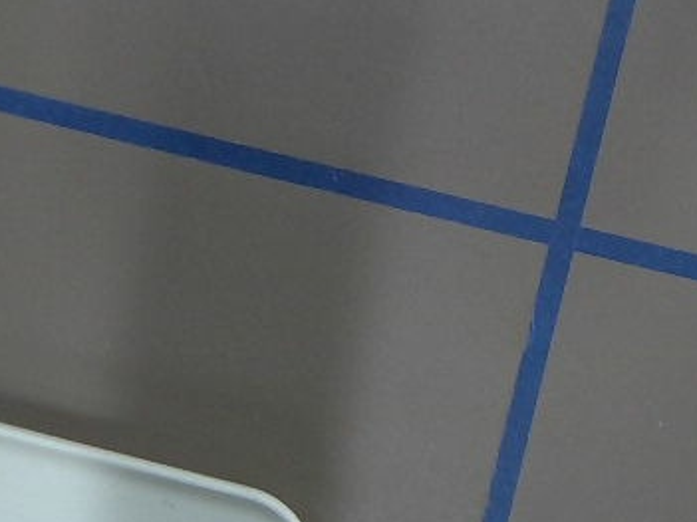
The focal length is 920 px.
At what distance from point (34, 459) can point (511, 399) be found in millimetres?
191

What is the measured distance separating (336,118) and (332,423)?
122 mm

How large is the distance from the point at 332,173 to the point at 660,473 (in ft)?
0.578

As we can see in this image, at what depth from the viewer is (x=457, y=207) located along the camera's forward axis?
1.185ft

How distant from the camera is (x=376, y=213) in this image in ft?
1.195

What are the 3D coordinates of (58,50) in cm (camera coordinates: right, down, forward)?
(-11.6, -8.5, 37.1)

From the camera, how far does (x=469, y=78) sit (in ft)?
1.172

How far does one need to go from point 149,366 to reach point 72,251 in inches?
2.20

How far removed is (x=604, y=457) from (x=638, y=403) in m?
0.025

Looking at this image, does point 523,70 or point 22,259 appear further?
point 22,259

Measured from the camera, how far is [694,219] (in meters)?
0.353

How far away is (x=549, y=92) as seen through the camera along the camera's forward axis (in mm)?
355

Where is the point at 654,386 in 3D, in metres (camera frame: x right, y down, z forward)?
(0.121, 0.050, 0.359)

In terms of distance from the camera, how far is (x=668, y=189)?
35.3cm

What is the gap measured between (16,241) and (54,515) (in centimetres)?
11.1

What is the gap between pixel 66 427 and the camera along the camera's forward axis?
381mm

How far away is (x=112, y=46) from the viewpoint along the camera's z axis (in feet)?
1.210

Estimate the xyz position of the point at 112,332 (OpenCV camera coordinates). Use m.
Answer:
(-0.094, 0.028, 0.377)

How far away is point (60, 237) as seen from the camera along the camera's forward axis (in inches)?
14.80
